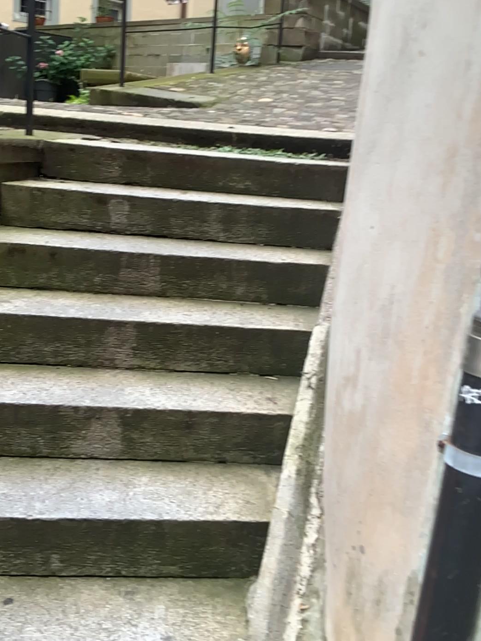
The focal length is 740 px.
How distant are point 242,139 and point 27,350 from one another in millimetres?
1801

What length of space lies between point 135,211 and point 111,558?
160 centimetres

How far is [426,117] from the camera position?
1.48 meters

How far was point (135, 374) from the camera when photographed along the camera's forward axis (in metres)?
2.50

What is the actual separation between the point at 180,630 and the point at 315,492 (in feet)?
1.55

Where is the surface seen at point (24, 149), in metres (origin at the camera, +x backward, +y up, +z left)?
(-3.16, 0.75, 0.94)

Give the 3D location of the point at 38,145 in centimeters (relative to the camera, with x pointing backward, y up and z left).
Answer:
(-325, 78, 91)

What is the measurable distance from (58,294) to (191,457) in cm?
81

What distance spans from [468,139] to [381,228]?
29 centimetres

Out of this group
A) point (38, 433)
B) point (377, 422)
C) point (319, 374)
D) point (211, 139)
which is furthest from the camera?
point (211, 139)

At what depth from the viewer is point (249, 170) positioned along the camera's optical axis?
3.52 m

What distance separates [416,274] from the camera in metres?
1.49

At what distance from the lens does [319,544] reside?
1.76 m

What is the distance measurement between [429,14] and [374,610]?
122 cm

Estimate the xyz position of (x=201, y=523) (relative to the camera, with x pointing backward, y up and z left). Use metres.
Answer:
(-2.04, -0.55, 0.11)

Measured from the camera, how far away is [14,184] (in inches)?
121

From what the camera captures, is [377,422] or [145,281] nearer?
[377,422]

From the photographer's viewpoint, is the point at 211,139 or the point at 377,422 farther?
the point at 211,139

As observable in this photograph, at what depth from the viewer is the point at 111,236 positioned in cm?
299

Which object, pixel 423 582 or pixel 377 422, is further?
pixel 377 422

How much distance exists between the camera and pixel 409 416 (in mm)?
1489

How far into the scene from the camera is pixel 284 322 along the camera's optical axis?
8.78 ft

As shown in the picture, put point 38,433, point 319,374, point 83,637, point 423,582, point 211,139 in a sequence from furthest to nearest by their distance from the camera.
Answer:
point 211,139 → point 38,433 → point 319,374 → point 83,637 → point 423,582
